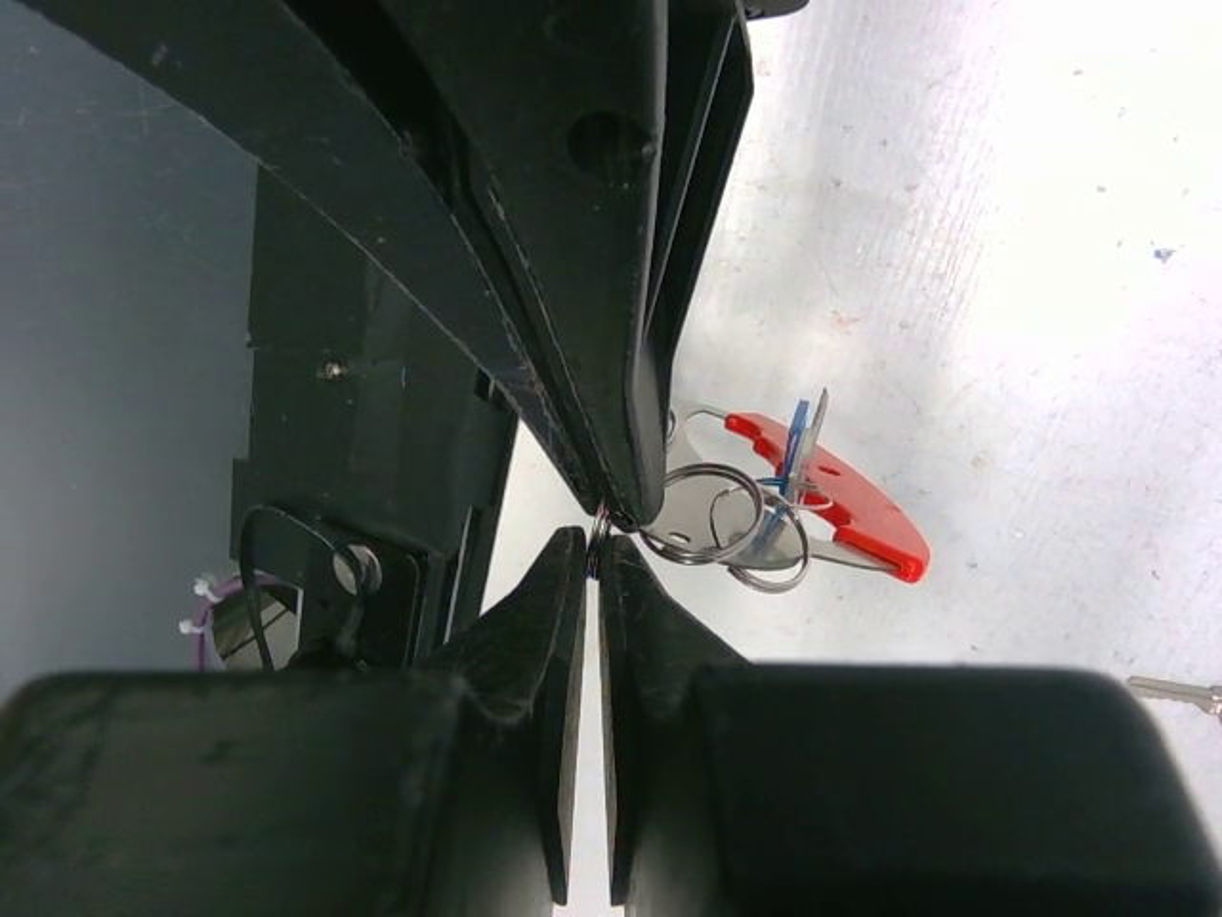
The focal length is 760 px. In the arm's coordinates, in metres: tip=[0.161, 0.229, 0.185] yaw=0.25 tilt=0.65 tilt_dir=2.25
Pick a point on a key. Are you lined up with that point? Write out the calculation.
Key: pixel (1207, 698)
Going straight down, the gripper lands at: (732, 384)
Error right in the picture ~ 0.192 m
Error up in the picture ~ -0.112 m
Picture right, in the arm's axes = (cos(yaw), sin(yaw)) = (cos(0.25), sin(0.25)) = (0.969, 0.247)
Picture up, in the arm's axes = (-sin(yaw), cos(yaw)) = (-0.247, 0.969)
Move = error right * picture right + error up * picture up = 0.192 * (0.969, 0.247) + (-0.112) * (-0.247, 0.969) = (0.214, -0.061) m
Target = tip + move = (0.161, 0.229) + (0.214, -0.061) = (0.375, 0.168) m
Length of the move = sqrt(0.214**2 + (-0.061)**2) = 0.223 m
Lined up (within 0.02 m)? 0.223 >= 0.02, so no
